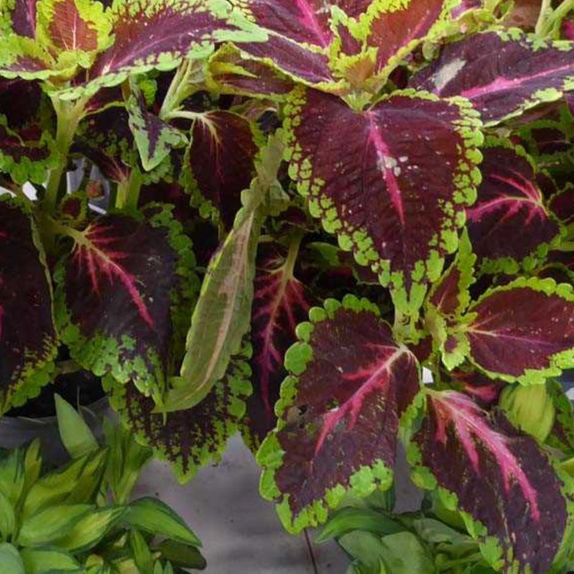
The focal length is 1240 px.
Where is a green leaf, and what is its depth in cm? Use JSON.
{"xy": [226, 292], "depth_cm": 48.8}
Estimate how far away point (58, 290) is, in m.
0.529
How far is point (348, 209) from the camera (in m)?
0.441
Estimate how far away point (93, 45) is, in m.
0.485
